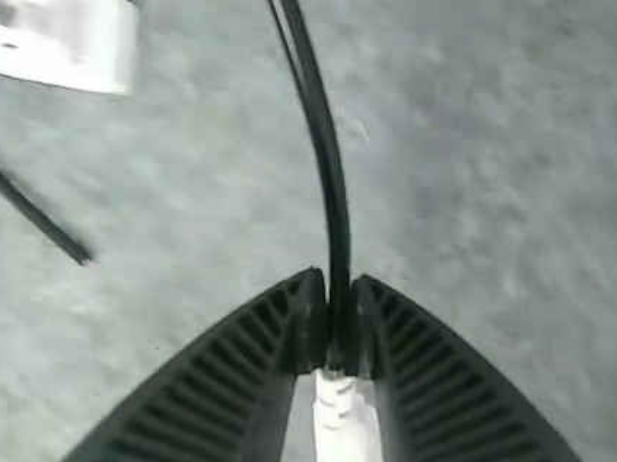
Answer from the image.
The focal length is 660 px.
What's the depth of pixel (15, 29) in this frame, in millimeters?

~213mm

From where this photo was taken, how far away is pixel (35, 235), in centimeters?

~24.0cm

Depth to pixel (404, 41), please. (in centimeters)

~19.6cm

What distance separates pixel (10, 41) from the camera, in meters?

~0.215m

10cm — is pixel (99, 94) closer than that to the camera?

no

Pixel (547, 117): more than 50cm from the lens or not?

no

